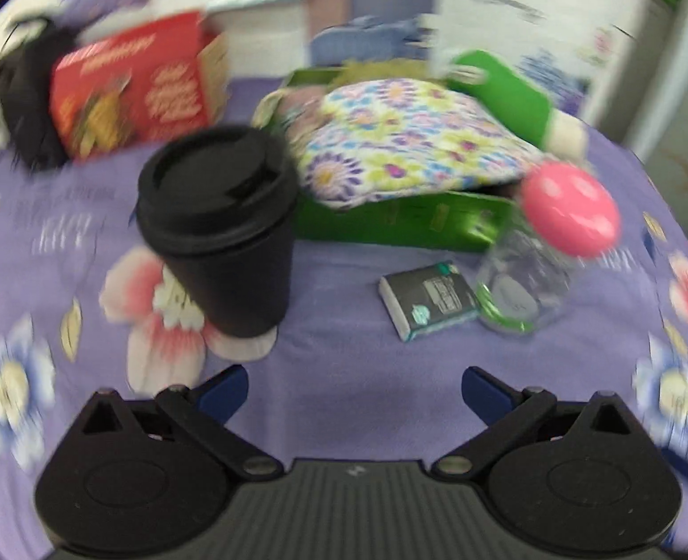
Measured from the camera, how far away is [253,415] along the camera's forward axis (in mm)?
187

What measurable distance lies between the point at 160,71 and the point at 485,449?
423 mm

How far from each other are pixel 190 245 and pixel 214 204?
2.1cm

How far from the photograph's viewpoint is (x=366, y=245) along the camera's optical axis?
273mm

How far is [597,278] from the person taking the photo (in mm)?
259

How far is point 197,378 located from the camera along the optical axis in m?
0.197

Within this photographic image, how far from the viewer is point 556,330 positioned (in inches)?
9.08

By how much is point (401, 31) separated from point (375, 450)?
0.470 metres

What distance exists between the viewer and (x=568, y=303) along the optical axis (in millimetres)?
245

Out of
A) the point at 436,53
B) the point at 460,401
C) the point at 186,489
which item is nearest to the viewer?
the point at 186,489

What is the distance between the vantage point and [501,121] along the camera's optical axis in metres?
0.256

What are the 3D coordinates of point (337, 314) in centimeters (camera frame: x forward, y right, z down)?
(23.5, -0.5, 2.4)

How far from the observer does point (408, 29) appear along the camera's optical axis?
34.3 centimetres

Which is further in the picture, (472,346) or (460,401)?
(472,346)

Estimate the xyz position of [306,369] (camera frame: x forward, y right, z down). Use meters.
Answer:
(0.209, -0.024, 0.058)

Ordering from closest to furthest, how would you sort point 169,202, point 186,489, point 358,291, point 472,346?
1. point 186,489
2. point 169,202
3. point 472,346
4. point 358,291

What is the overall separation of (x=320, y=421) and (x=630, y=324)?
0.301m

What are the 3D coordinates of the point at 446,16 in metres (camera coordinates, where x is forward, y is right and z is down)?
(0.317, 0.129, -0.347)

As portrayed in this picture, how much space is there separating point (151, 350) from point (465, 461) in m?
0.216

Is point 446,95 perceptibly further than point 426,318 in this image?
Yes

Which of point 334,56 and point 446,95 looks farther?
point 334,56

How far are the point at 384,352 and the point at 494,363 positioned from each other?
0.267ft

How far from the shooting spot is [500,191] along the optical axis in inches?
9.11
